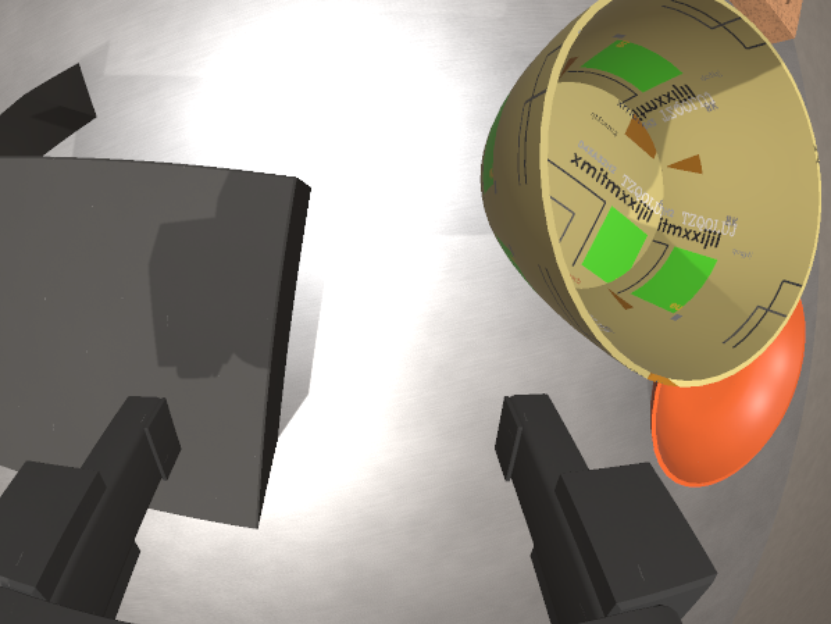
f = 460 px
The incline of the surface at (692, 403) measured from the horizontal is 0°.
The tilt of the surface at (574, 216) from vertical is 90°.
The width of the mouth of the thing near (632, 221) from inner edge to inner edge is 13.7 cm.
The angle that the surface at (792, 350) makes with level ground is 57°.
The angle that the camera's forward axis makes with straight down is 16°.
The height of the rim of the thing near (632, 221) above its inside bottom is 9.7 cm.
